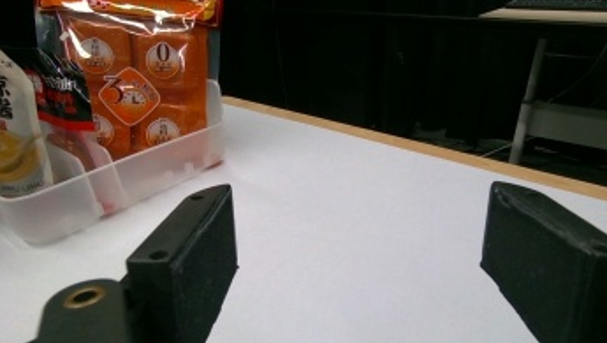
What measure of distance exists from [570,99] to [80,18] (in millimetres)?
1914

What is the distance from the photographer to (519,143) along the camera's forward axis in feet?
5.153

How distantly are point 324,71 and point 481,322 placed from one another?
162.0cm

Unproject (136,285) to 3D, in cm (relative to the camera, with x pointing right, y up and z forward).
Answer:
(-2.9, -2.0, 6.7)

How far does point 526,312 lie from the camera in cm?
8.0

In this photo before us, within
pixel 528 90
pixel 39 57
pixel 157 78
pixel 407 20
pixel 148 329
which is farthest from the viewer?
pixel 528 90

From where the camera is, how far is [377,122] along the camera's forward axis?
70.32 inches

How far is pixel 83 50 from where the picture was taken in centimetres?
41.5

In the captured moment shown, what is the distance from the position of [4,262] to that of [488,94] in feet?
7.146

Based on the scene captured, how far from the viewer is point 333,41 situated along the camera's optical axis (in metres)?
1.679

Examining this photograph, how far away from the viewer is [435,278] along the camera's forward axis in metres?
0.271

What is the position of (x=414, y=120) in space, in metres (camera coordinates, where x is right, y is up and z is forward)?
(0.660, 0.302, 2.240)

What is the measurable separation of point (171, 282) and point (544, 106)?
1831 mm

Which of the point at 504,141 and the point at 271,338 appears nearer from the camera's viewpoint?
the point at 271,338

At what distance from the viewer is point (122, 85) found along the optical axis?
42.4 centimetres

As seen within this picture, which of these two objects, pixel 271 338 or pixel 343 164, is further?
pixel 343 164

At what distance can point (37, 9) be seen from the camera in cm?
41.3

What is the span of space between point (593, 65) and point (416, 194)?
1.701 meters

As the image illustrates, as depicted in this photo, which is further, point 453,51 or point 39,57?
point 453,51

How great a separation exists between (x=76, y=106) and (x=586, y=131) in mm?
1777

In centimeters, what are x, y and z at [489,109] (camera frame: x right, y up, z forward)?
(103.7, 34.2, 206.5)

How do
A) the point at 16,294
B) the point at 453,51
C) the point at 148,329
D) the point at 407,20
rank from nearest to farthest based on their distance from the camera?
the point at 148,329
the point at 16,294
the point at 407,20
the point at 453,51

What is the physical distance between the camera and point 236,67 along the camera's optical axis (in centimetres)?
168.3
